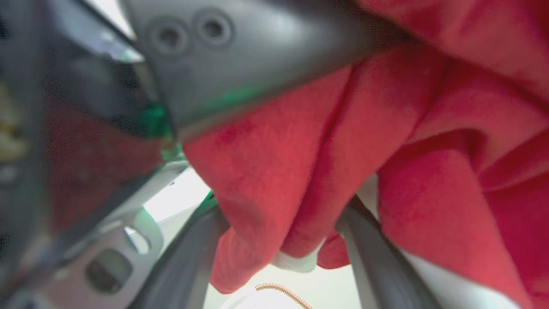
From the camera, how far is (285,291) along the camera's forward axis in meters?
0.49

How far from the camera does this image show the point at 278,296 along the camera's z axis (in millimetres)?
497
